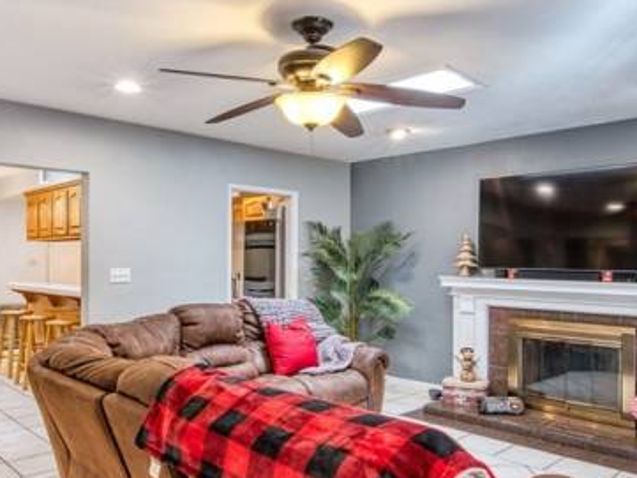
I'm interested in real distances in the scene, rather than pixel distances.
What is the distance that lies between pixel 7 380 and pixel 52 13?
4.52 metres

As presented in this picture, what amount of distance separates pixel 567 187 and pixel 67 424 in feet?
13.5

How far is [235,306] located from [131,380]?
263 cm

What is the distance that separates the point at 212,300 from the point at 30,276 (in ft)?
14.9

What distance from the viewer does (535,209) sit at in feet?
16.3

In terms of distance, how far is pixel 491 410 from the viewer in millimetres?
4602

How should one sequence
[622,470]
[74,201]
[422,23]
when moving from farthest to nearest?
[74,201] → [622,470] → [422,23]

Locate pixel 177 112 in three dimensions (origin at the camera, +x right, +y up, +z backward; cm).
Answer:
(-105, 93, -428)

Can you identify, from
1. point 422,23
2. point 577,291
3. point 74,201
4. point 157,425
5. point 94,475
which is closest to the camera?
point 157,425

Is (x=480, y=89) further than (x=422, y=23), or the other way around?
(x=480, y=89)

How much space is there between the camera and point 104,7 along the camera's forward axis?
8.37ft

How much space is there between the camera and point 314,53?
8.28 feet

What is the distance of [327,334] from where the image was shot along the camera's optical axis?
4.60 m

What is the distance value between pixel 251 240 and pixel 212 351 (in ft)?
9.70

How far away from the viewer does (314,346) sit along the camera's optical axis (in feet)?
14.2

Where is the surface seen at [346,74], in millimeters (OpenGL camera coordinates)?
(114, 691, -2487)

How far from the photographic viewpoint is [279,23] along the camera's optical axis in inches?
107

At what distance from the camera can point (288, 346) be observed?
4.21 meters

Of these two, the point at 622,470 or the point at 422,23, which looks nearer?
the point at 422,23

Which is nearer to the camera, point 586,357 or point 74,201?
point 586,357

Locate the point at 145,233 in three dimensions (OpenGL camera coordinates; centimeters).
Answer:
(-143, 4, -472)

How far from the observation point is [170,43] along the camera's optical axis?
9.70 ft

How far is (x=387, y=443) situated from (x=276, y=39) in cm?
225
